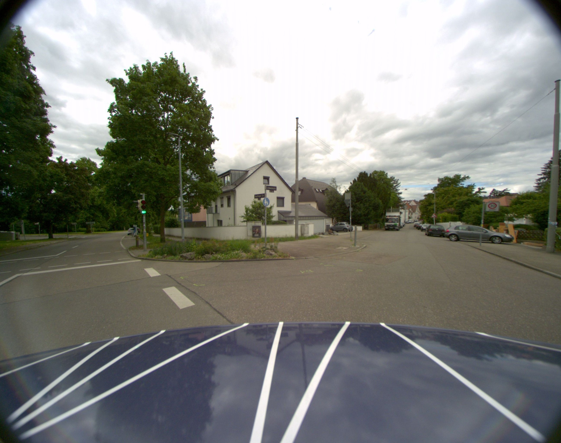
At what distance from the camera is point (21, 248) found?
18.3 meters

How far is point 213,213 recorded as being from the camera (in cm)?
2683

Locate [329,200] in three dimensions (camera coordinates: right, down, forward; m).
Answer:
(8.94, -4.33, 36.62)

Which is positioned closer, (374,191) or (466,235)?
(466,235)

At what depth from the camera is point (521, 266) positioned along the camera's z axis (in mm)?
7534

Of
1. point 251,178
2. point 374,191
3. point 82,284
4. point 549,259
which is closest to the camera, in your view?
point 82,284

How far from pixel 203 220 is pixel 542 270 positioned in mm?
43530

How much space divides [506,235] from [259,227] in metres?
19.4

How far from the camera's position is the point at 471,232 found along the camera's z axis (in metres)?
16.9

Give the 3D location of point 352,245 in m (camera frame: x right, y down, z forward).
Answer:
(4.42, 1.34, 12.33)

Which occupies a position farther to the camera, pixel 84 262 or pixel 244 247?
pixel 84 262

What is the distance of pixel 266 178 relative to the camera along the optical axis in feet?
79.2

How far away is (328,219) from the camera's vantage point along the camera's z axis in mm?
34895

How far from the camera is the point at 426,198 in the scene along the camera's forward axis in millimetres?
53875

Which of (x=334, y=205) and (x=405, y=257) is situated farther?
(x=334, y=205)

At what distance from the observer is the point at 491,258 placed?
933 cm

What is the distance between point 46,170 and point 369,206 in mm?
37542

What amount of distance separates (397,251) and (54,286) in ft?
43.8

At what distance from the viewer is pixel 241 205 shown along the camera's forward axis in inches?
886

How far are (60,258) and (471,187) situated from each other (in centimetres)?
7026

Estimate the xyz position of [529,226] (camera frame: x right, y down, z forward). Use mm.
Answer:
(26815, 285, 21291)

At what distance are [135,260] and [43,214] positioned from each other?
113ft

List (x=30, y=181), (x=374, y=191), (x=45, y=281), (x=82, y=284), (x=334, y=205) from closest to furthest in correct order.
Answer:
1. (x=82, y=284)
2. (x=45, y=281)
3. (x=30, y=181)
4. (x=334, y=205)
5. (x=374, y=191)
